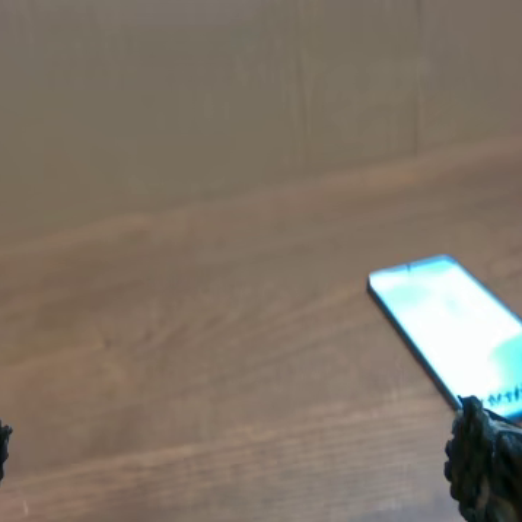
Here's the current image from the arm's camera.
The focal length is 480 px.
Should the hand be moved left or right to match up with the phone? right
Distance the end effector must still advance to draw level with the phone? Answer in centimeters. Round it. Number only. 17
